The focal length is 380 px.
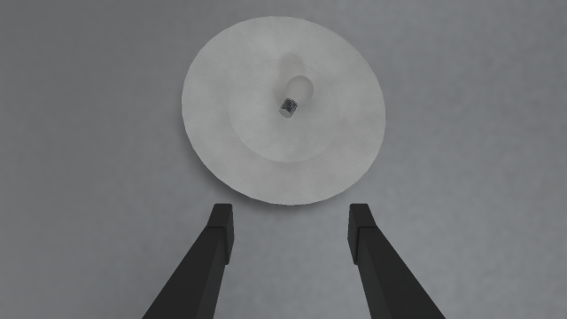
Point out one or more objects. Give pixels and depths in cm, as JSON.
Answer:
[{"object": "plate", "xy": [254, 126], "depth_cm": 32.4}, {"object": "bulb", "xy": [296, 94], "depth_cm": 31.6}]

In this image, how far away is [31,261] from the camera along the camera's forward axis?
0.889 feet

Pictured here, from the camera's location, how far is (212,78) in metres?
0.324

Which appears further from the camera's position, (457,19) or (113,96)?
(457,19)

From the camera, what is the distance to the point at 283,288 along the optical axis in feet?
0.959

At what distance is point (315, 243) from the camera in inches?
12.07

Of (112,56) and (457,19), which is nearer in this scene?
(112,56)

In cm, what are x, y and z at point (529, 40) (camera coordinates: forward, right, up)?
(40.8, 26.3, 12.7)

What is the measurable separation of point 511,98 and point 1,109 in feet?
1.499

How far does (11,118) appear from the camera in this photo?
299 millimetres

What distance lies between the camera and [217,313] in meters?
0.280

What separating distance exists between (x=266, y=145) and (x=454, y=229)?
0.177 metres

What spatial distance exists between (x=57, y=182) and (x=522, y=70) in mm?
445

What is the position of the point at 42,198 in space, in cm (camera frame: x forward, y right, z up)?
(28.5, -18.0, -2.9)

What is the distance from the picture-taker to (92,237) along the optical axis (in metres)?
0.282

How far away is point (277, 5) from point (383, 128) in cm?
15.8

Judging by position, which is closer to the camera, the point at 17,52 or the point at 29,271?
the point at 29,271

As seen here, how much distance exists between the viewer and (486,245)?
0.329m
